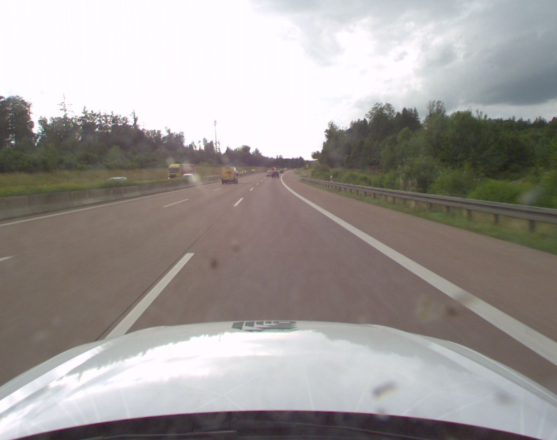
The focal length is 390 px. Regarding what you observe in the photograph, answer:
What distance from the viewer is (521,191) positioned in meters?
14.2

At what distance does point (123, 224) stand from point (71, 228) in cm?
145

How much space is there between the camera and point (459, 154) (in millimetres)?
66786

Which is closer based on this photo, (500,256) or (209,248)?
(500,256)

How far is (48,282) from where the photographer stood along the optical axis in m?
5.67

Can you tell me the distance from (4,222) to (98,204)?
7.85 meters

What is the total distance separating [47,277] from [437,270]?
5987mm

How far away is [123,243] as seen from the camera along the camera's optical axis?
8.88 meters

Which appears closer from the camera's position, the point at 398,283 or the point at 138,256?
the point at 398,283

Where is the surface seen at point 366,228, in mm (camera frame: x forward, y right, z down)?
(10878, 2343, 192)

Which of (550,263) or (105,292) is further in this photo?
(550,263)

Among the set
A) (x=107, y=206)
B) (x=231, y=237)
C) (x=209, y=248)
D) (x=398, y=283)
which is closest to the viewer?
(x=398, y=283)

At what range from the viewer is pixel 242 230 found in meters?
10.7

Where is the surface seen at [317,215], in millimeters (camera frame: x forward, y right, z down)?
(14350, 1337, -197)

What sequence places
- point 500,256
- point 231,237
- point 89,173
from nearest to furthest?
point 500,256, point 231,237, point 89,173

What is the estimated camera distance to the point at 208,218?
1361cm

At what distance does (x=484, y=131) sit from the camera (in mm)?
63256

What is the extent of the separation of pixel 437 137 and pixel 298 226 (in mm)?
65798

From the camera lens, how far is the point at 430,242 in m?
8.69

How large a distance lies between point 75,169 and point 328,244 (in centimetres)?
8059

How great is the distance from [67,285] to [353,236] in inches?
246

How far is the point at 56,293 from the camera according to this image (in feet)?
16.9

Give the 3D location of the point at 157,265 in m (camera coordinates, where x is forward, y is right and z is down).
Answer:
(6.66, -2.05, 0.74)
